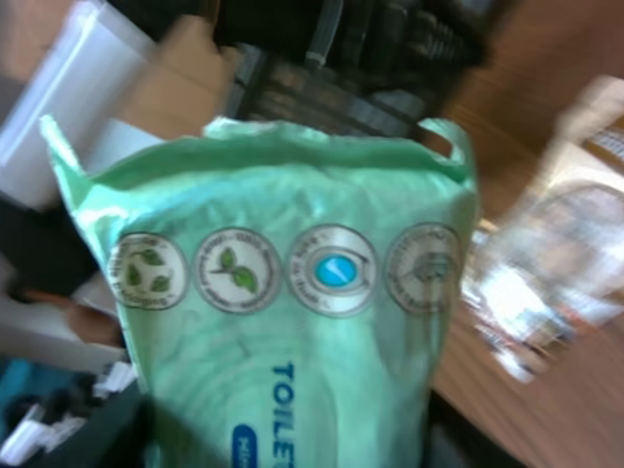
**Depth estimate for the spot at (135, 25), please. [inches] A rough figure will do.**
about 12 inches

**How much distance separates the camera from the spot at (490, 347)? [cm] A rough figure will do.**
about 39 centimetres

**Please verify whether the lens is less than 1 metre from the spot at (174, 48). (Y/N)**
Y

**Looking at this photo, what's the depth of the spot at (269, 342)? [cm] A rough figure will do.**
about 7 centimetres

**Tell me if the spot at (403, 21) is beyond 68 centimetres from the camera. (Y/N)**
N

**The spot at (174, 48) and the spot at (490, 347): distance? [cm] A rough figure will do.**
about 80 centimetres

